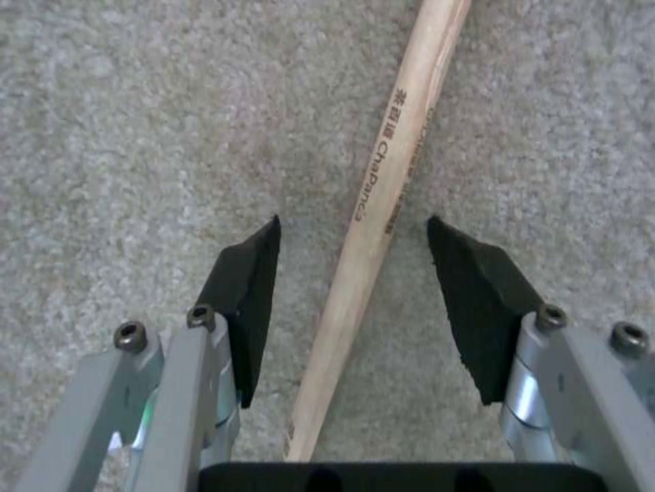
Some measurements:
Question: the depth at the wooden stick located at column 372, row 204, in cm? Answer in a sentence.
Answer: The z-distance from the camera to the wooden stick located at column 372, row 204 is 11.9 cm.

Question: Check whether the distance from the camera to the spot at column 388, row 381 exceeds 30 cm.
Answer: No

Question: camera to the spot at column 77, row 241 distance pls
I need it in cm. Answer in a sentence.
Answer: The spot at column 77, row 241 lies at roughly 14.3 cm from the camera.

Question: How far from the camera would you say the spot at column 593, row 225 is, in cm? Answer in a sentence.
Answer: The camera is separated from the spot at column 593, row 225 by 12.1 cm.

